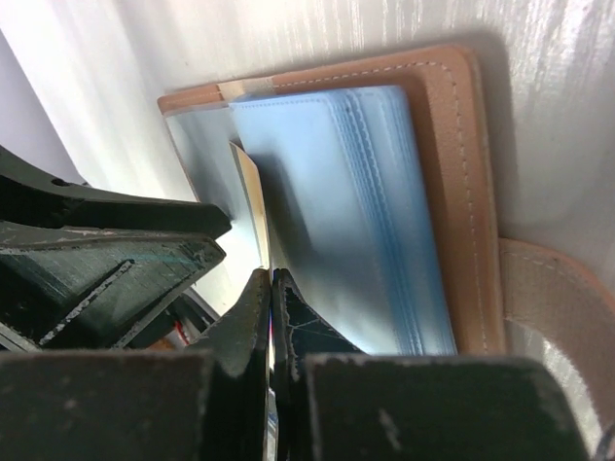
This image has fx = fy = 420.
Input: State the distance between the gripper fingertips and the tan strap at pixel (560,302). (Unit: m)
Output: Roughly 0.089 m.
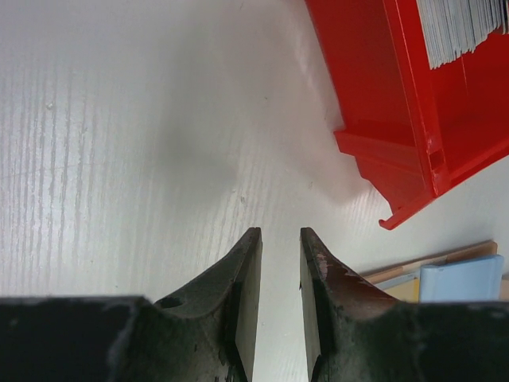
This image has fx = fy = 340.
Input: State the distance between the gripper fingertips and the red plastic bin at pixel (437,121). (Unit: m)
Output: Roughly 0.080 m.
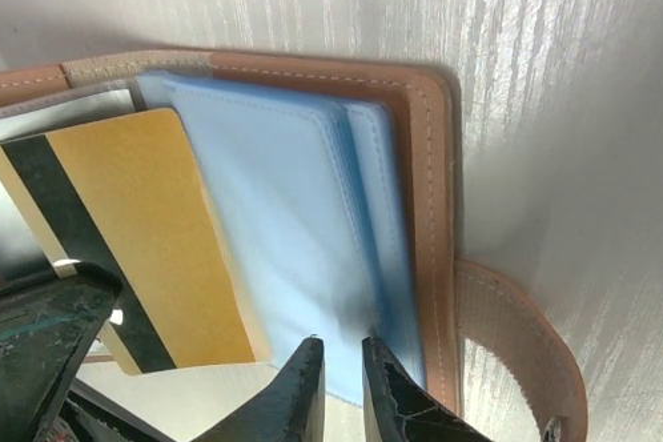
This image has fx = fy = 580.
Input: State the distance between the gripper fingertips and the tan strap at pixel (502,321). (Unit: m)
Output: Roughly 0.045 m.
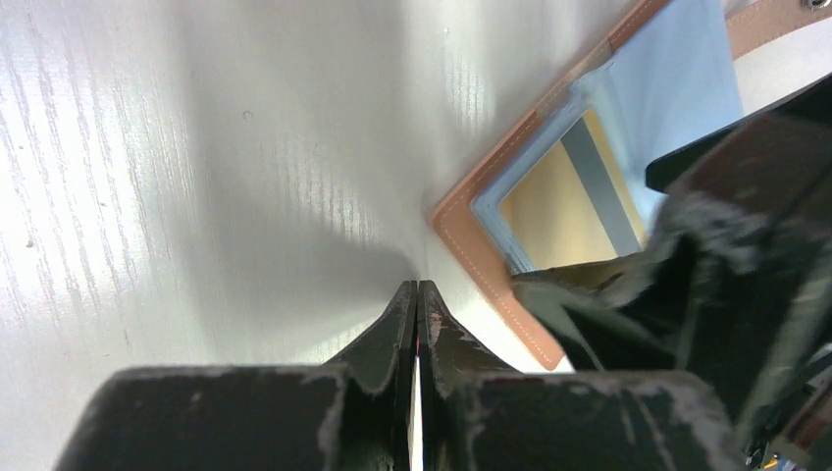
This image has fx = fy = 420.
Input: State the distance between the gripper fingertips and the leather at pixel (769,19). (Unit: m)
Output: Roughly 0.240 m.
